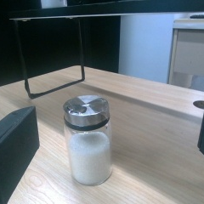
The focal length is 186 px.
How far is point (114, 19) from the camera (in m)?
1.93
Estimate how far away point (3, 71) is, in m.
1.12
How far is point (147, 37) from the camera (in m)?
1.80
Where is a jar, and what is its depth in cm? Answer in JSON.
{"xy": [87, 140], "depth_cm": 28.8}
